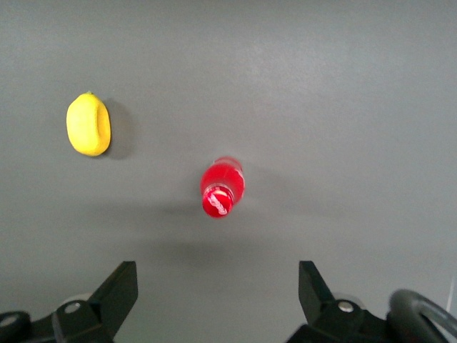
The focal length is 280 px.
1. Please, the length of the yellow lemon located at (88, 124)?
Approx. 8.5 centimetres
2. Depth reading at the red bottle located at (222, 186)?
Approx. 23.9 centimetres
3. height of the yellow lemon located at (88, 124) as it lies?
Approx. 4.9 centimetres
